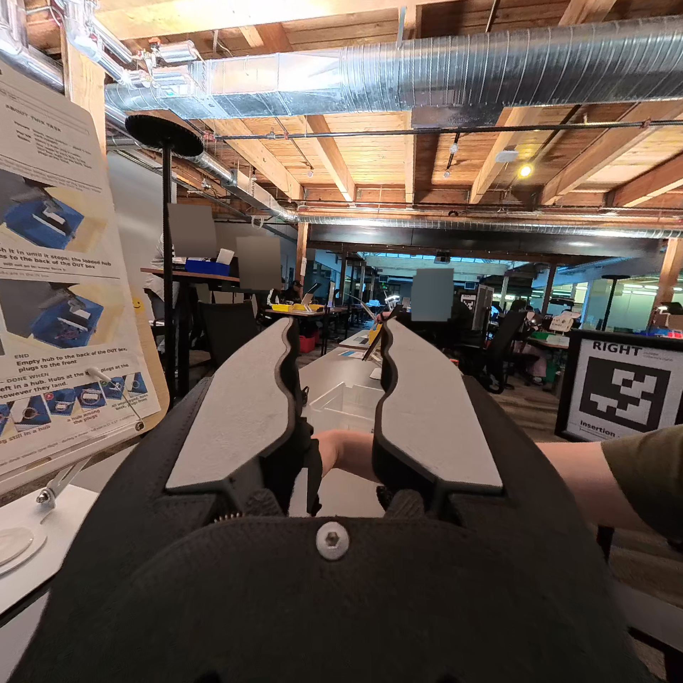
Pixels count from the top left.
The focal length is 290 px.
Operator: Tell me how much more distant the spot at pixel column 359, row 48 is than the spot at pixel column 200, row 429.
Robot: The spot at pixel column 359, row 48 sits 1.96 metres further back.
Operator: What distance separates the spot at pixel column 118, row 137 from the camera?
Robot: 3.05 metres from the camera.
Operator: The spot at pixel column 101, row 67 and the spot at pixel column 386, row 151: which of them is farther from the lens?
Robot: The spot at pixel column 386, row 151 lies farther out.
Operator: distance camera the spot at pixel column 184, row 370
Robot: It's 2.60 metres away.
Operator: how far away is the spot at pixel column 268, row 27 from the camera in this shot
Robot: Somewhere near 2.39 metres.
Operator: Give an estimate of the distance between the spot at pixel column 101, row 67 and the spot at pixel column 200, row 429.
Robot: I get 3.40 metres.
